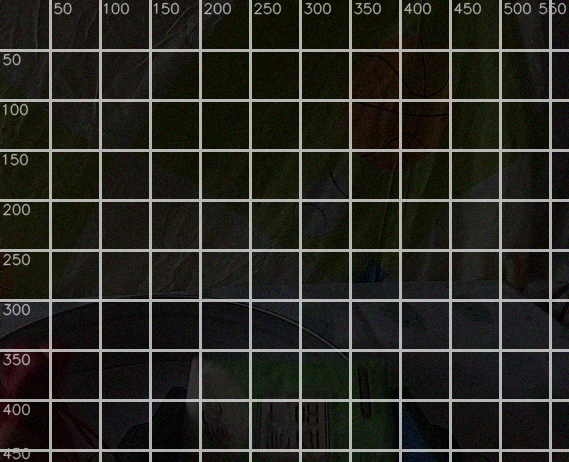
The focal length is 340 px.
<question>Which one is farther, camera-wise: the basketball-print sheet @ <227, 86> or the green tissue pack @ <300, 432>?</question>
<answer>The basketball-print sheet.</answer>
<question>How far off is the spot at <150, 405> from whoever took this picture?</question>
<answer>202 mm.</answer>
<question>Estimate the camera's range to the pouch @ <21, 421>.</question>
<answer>97 mm.</answer>
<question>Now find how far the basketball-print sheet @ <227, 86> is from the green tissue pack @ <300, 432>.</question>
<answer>323 mm.</answer>
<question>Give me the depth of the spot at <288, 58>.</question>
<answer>329 mm.</answer>
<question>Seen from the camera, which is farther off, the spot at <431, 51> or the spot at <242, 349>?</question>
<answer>The spot at <431, 51>.</answer>
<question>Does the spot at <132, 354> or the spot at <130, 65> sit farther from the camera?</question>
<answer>The spot at <130, 65>.</answer>
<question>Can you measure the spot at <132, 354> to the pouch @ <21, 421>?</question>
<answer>136 mm.</answer>
